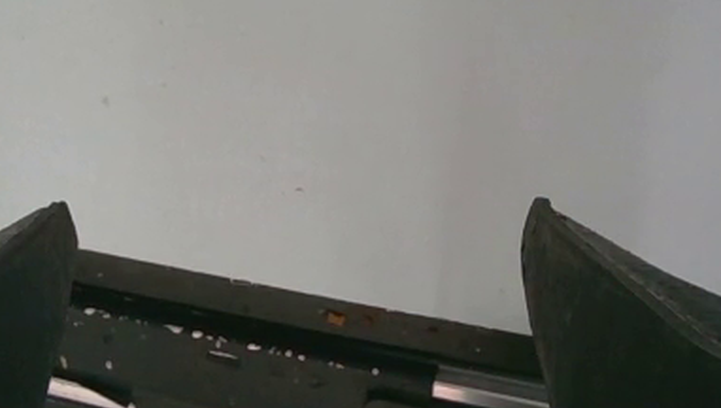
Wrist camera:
Quick one: depth of the spot at (x=178, y=118)? Answer: 43.0 cm
For the log: distance between the spot at (x=193, y=242) and the spot at (x=457, y=407)? Answer: 16.4 cm
Does the spot at (x=529, y=184) lie farther from the camera than the spot at (x=55, y=376)? Answer: no
Can you estimate how far the spot at (x=529, y=184) is from the spot at (x=55, y=376)? Answer: 29.6 cm
Which is at less depth: the spot at (x=565, y=12) or the spot at (x=193, y=242)? Answer: the spot at (x=565, y=12)
Camera-to-spot at (x=457, y=407) range? Answer: 43.4 cm
Give me the depth of the spot at (x=102, y=40). Answer: 42.8 cm
